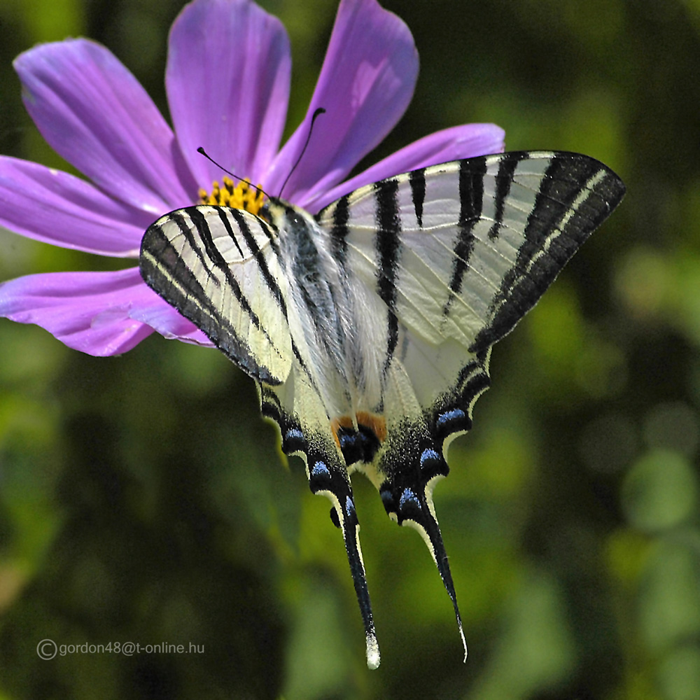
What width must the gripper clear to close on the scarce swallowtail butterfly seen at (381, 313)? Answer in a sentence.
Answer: The real width of the scarce swallowtail butterfly seen at (381, 313) is roughly 2.4 inches.
